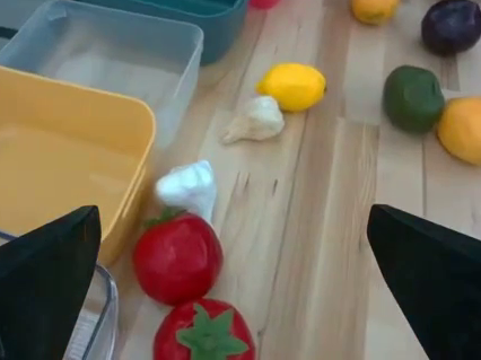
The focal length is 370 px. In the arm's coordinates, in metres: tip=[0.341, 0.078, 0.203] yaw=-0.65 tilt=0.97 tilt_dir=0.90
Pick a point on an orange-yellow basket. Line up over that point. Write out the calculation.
Orange-yellow basket: at (6, 163)
Spot straight below the gripper: (214, 327)
Offset right in the image ~ -0.200 m
Offset up in the image ~ 0.163 m
Image right, in the arm's axes = (cos(yaw), sin(yaw)) = (cos(-0.65), sin(-0.65)) = (0.796, -0.605)
Image up, in the arm's axes = (-sin(yaw), cos(yaw)) = (0.605, 0.796)
Move = offset right * image right + offset up * image up = -0.200 * (0.796, -0.605) + 0.163 * (0.605, 0.796) = (-0.061, 0.251) m
New position = tip + move = (0.341, 0.078) + (-0.061, 0.251) = (0.280, 0.329) m
Length of the move = sqrt((-0.061)**2 + 0.251**2) = 0.258 m
Lined up already (within 0.02 m)? 0.258 >= 0.02, so no
